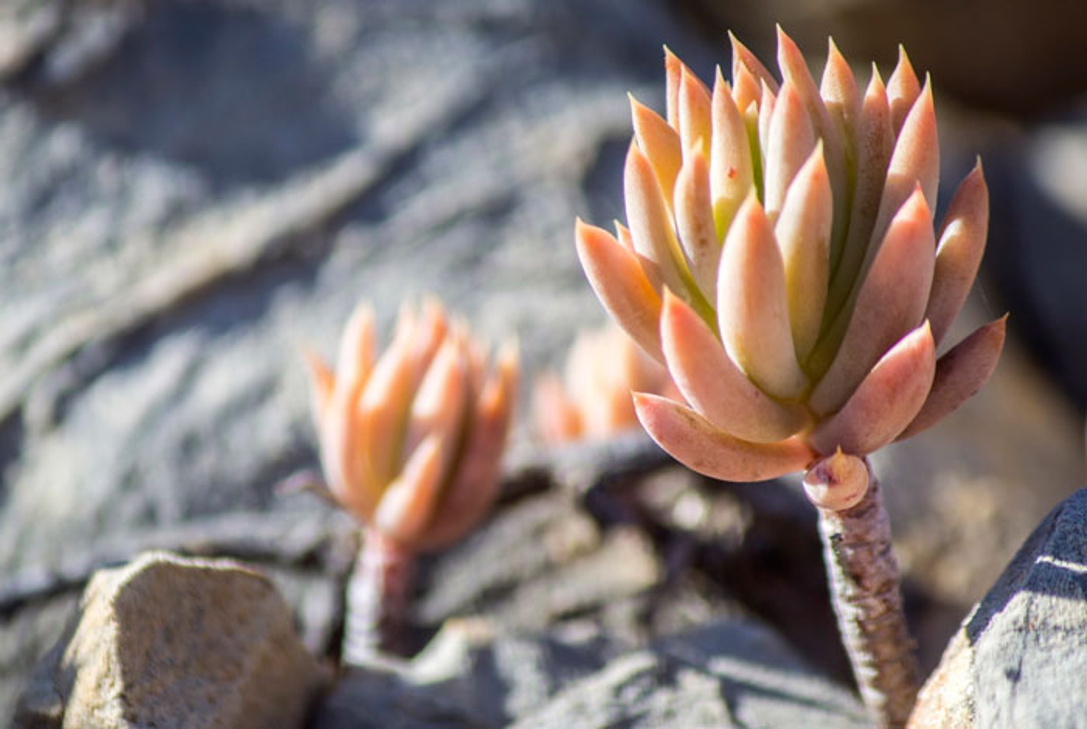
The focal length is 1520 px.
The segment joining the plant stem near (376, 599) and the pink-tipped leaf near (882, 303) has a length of 9.8 centimeters.
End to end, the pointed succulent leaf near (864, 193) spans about 2.6 centimeters.
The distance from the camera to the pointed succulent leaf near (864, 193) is 15.6 centimeters.
